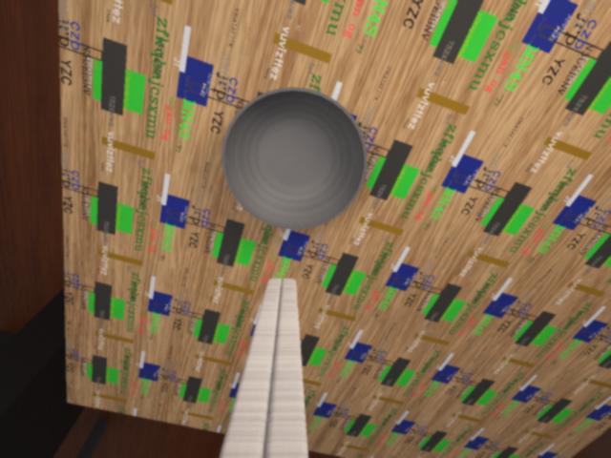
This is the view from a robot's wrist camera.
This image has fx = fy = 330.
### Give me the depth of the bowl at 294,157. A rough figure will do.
14 inches, roughly.

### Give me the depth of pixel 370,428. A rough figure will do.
24 inches, roughly.

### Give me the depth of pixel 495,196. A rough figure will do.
15 inches, roughly.

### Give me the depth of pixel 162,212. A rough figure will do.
16 inches, roughly.

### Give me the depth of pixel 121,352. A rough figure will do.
20 inches, roughly.

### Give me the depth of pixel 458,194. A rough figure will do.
15 inches, roughly.

